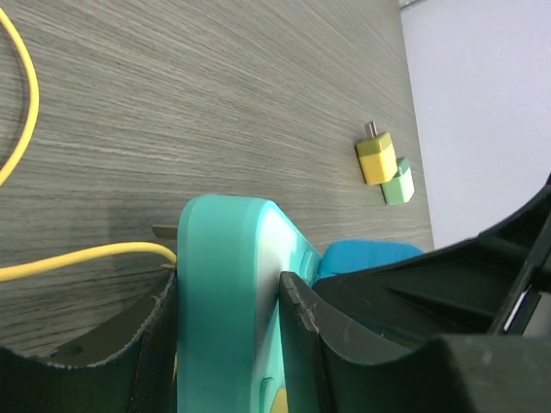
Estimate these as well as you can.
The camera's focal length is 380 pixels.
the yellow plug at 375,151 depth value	15 in.
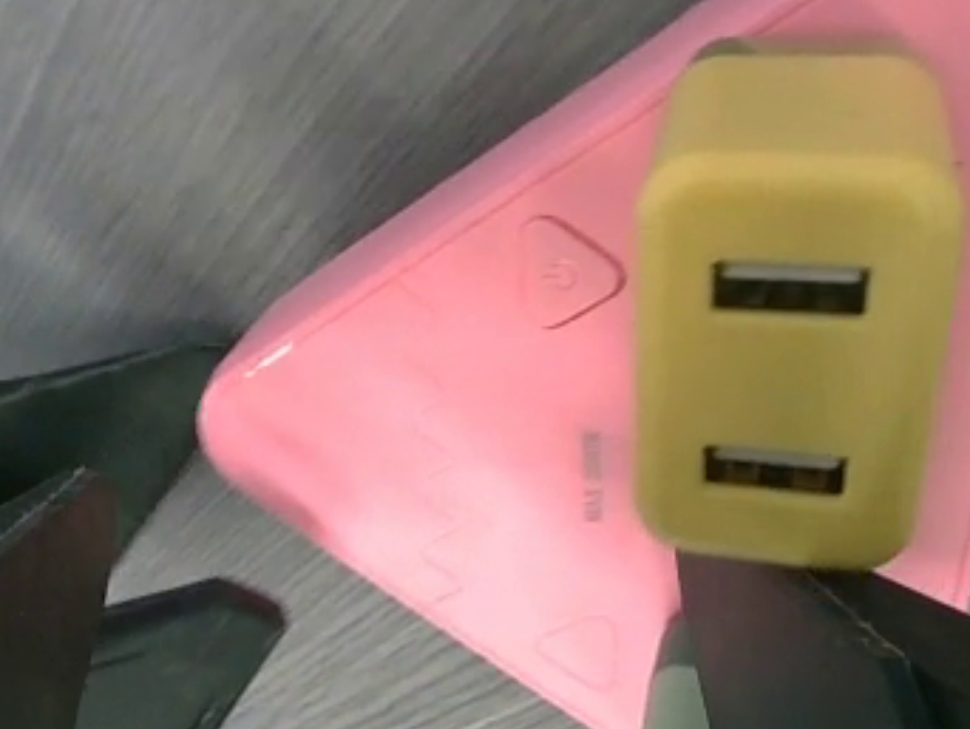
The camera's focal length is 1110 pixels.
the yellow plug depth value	4 in.
